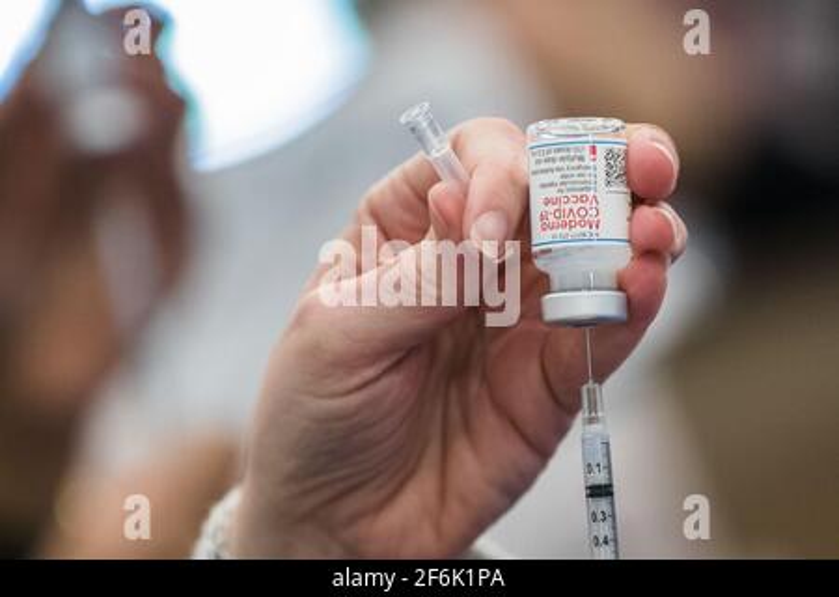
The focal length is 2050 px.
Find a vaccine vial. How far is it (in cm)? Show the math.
Pixel: (580, 217)
Edges: (575, 118), (584, 325)
Size in pixels = √((584 - 575)² + (325 - 118)²) = 207 px
Physical size ≈ 4.7 cm
Depth = focal length × physical size / size in pixels = 2050 × 4.7 / 207 = 46.5 cm
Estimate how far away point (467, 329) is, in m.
0.521
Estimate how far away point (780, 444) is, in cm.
54.9
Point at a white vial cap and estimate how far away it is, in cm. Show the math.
Pixel: (584, 308)
Edges: (543, 310), (625, 306)
Size in pixels = √((625 - 543)² + (310 - 306)²) = 82 px
Physical size ≈ 1.9 cm
Depth = focal length × physical size / size in pixels = 2050 × 1.9 / 82 = 47.5 cm
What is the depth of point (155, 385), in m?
0.572
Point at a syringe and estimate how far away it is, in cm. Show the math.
Pixel: (597, 469)
Edges: (586, 329), (605, 558)
Size in pixels = √((605 - 586)² + (558 - 329)²) = 230 px
Physical size ≈ 5.5 cm
Depth = focal length × physical size / size in pixels = 2050 × 5.5 / 230 = 49.0 cm
